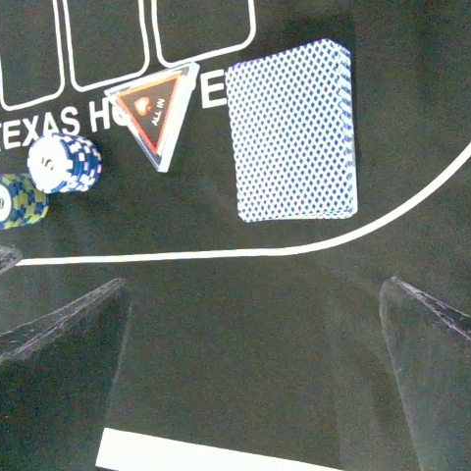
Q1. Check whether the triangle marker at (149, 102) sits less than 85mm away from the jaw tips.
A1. No.

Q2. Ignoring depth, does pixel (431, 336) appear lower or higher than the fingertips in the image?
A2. Lower.

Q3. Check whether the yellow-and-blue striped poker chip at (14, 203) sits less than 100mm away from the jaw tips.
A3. No.

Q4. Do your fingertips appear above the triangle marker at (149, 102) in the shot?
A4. No.

